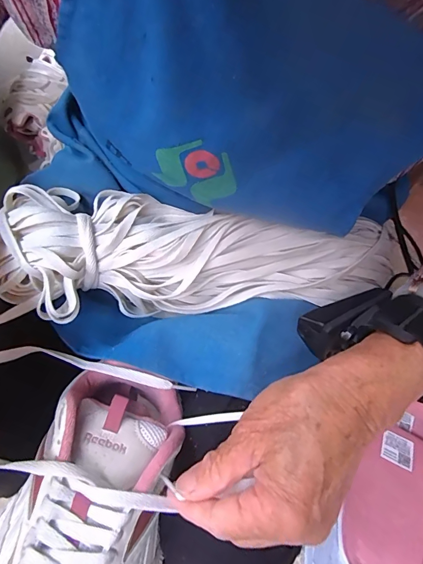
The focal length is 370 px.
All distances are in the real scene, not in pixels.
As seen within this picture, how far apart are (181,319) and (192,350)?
2.7 centimetres

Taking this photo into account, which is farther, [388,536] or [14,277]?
[388,536]

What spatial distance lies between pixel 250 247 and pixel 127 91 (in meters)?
0.152

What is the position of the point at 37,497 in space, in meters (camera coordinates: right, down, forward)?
(-0.109, 0.134, 0.235)

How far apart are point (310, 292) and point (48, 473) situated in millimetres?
228

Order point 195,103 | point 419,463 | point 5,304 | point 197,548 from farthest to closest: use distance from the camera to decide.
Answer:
point 419,463 > point 5,304 > point 197,548 > point 195,103

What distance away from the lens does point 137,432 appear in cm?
25.5

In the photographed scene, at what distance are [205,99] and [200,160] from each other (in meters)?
0.048

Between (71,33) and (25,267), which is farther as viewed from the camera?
(25,267)

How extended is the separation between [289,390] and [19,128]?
823mm

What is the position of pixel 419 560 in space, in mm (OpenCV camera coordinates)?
(153, 204, 303)

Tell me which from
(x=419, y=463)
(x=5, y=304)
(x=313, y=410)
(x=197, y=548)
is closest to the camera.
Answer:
(x=313, y=410)

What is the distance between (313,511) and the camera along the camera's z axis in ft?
0.628

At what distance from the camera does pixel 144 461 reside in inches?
9.81

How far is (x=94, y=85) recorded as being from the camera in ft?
0.804

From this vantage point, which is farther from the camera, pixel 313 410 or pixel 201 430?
pixel 201 430

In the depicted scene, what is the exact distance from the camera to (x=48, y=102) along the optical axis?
766 mm

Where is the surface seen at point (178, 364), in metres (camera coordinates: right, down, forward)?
(-0.027, 0.064, 0.294)

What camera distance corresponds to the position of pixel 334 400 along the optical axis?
204 millimetres

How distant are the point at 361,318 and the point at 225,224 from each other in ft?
0.423

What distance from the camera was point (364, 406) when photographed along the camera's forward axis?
0.207m

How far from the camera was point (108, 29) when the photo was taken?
0.655 ft

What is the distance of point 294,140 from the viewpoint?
240 millimetres
